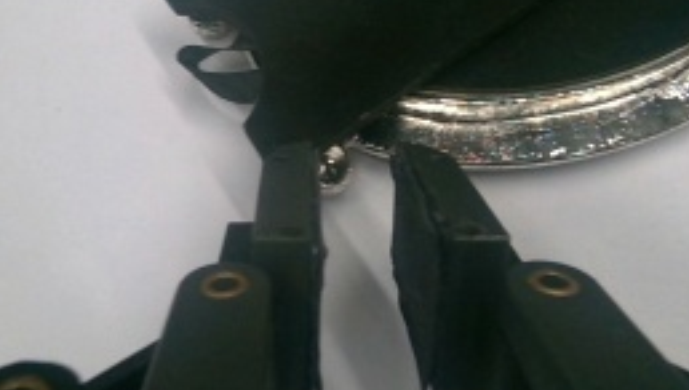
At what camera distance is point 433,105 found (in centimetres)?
12.7

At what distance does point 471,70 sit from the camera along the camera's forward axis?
0.448ft

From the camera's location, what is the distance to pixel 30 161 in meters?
0.138

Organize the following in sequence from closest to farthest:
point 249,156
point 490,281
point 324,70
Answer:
point 490,281 → point 324,70 → point 249,156

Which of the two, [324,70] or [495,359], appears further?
[324,70]

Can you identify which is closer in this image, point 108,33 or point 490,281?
point 490,281

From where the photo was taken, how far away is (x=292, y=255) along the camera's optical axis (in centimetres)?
7.1

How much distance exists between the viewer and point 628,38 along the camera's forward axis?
0.140 m

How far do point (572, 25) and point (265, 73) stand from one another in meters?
0.078

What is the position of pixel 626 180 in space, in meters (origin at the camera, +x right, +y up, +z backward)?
(0.062, 0.004, -0.133)

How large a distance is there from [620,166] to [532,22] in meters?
0.040

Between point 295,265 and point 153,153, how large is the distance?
3.19 inches

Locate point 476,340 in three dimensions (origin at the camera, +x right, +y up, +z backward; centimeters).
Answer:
(1.6, -1.8, -7.5)

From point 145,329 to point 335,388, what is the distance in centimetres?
4.1

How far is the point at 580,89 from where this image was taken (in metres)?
0.134

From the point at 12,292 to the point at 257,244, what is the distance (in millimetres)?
84

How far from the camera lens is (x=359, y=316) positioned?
12.1 centimetres

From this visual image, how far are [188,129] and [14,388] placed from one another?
9.4cm

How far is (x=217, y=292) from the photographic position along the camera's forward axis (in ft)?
0.216

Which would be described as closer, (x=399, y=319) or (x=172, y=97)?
(x=399, y=319)

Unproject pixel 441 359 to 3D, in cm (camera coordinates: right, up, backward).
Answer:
(1.2, -2.1, -7.6)

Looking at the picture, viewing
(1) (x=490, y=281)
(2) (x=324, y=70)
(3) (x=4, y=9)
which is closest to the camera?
(1) (x=490, y=281)

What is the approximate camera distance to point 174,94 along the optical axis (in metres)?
0.146
